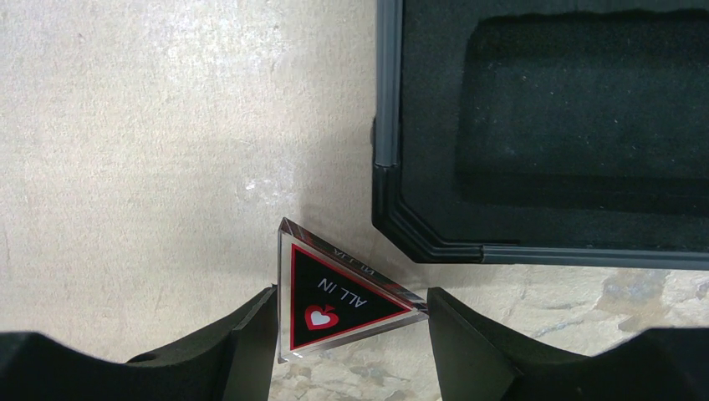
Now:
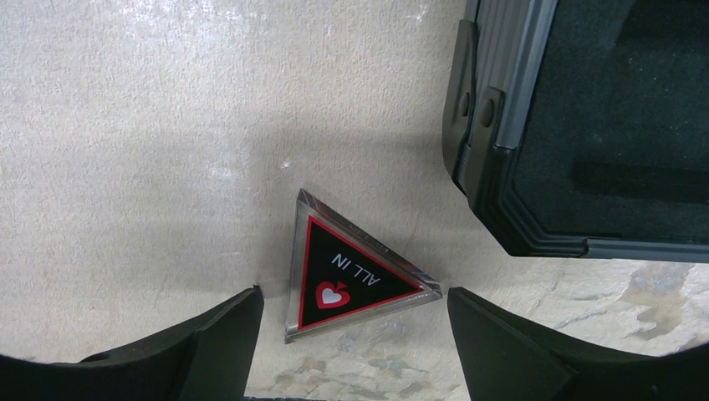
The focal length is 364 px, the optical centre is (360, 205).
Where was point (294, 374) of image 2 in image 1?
[283, 380]
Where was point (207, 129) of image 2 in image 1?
[183, 158]
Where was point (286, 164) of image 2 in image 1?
[252, 185]
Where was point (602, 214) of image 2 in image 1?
[494, 222]
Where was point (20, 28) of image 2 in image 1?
[34, 86]
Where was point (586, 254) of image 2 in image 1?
[482, 260]
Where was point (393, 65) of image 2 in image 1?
[334, 93]
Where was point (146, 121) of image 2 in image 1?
[134, 154]
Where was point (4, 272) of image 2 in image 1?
[35, 285]
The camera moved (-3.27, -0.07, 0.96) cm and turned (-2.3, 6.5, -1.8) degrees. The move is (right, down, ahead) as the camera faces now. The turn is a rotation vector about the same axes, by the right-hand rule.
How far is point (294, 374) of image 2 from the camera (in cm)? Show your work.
In image 1: (283, 380)
Lens distortion: small
With the camera's turn undone = (283, 380) rotated by (2.3, -6.5, 1.8) degrees = (235, 364)
Parallax in x = 235 − 294 = -59 px
Pixels from centre = 235 − 360 = -125 px
Depth = (focal length × move right − pixels from centre × move ahead) ÷ parallax = (364 × (-3.27) − (-125) × 0.96) ÷ (-59) = (-1190.28 − (-120)) ÷ (-59) = -1070.28 ÷ (-59) = 18.1 cm
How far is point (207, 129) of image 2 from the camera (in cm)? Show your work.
In image 1: (183, 158)
Lens distortion: small
With the camera's turn undone = (183, 158) rotated by (2.3, -6.5, 1.8) degrees = (129, 133)
Parallax in x = 129 − 207 = -78 px
Pixels from centre = 129 − 360 = -231 px
Depth = (focal length × move right − pixels from centre × move ahead) ÷ parallax = (364 × (-3.27) − (-231) × 0.96) ÷ (-78) = (-1190.28 − (-221.76)) ÷ (-78) = -968.52 ÷ (-78) = 12.4 cm
